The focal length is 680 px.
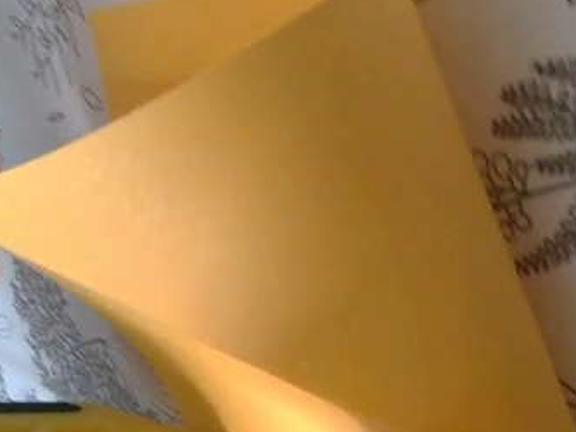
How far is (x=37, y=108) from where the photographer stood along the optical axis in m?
0.154

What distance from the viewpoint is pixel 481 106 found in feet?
0.218

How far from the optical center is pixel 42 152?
15.9cm

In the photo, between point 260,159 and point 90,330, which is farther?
point 90,330

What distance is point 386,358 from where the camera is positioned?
8.0 cm

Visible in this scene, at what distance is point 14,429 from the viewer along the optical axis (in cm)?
13.7

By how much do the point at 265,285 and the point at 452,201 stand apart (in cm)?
3.1

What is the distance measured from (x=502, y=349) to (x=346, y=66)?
0.035 meters

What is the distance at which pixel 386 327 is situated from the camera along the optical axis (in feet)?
0.258

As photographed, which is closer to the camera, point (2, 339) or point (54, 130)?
point (54, 130)

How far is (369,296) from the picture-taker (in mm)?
78

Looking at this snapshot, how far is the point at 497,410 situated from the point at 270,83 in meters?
0.045

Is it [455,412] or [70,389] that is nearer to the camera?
[455,412]

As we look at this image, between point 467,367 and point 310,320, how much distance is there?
22 mm

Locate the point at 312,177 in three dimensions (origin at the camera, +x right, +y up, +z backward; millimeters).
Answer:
(3, 4, -77)

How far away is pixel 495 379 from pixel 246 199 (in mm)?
38

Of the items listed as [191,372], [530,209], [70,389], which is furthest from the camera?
[70,389]

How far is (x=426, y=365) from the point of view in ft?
0.252

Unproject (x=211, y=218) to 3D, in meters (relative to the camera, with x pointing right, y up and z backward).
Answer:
(-0.010, 0.000, -0.095)

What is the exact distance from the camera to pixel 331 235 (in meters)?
0.079

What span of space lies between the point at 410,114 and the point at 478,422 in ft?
0.117

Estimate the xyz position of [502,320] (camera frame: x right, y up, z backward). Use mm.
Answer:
(23, -11, -70)

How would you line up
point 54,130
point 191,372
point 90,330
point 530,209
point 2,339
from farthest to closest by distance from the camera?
point 2,339
point 90,330
point 54,130
point 191,372
point 530,209
